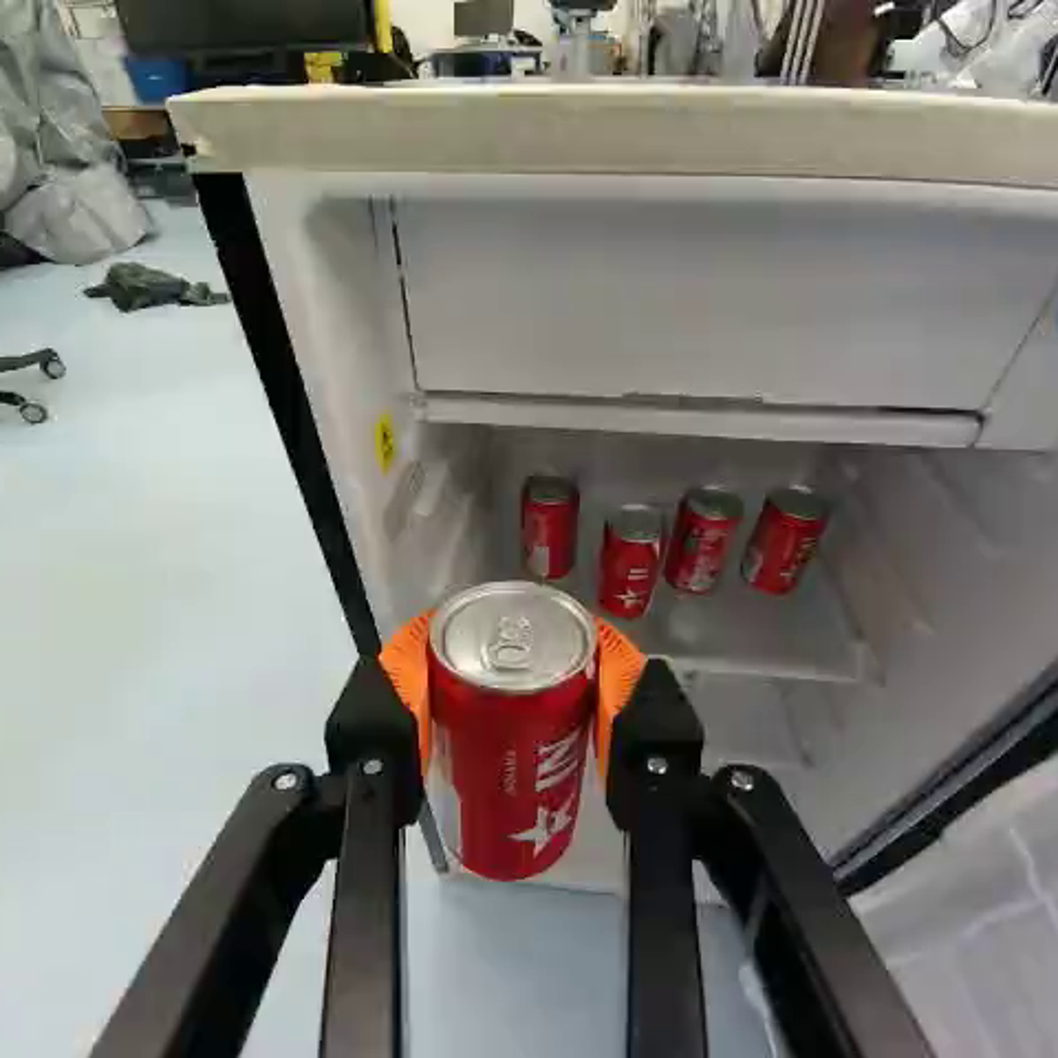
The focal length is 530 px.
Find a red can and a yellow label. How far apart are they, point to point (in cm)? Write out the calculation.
Red can: at (514, 640), depth ≈ 16.0 cm
Yellow label: at (382, 435), depth ≈ 30.2 cm
Offset across the image ≈ 12.1 cm
Depth offset = 30.2 − 16.0 = 14.2 cm
Distance = √(offset across the image² + depth offset²) = √(12.1² + 14.2²) = 18.7 cm
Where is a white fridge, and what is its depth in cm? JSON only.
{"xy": [907, 307], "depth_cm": 26.4}
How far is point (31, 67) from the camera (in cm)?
253.9
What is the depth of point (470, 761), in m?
0.16
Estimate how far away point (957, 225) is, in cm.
23.7
